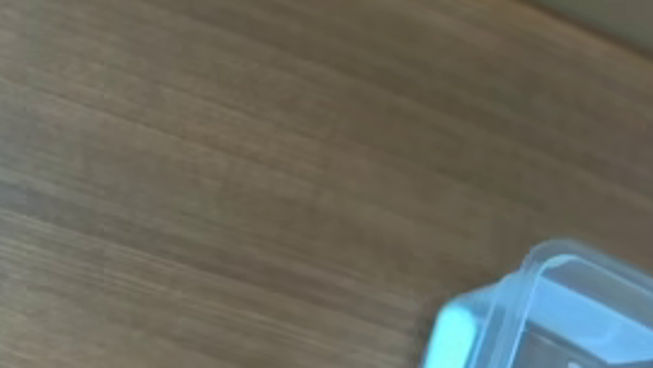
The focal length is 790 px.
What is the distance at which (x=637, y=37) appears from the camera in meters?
0.545

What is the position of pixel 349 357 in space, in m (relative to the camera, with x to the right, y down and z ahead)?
(0.011, 0.093, 0.429)

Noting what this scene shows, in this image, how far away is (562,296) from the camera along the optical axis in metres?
0.417

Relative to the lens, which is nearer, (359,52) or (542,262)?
(542,262)

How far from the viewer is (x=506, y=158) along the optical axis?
49.8 cm

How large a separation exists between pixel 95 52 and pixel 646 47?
0.355 metres

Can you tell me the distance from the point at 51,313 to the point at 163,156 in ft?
0.341

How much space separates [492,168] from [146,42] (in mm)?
218

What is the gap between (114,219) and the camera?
405 mm

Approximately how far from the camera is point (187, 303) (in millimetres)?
406

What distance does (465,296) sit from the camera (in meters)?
0.456

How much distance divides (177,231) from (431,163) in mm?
158

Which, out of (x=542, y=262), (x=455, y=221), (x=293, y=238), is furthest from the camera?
(x=455, y=221)

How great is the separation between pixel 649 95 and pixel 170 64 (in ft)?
1.021

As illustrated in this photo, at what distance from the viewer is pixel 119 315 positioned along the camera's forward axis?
0.392 meters

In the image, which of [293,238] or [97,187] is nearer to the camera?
[97,187]

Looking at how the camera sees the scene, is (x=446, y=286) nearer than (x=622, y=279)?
No

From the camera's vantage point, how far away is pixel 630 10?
1.718 feet

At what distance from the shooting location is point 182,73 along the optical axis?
0.442 metres

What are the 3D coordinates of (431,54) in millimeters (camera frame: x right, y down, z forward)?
(62, -79, 501)

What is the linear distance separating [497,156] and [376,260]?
105 mm

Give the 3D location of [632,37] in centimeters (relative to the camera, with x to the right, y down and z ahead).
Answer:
(19.2, -9.4, 54.6)

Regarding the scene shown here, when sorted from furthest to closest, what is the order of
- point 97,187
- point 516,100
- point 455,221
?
point 516,100
point 455,221
point 97,187
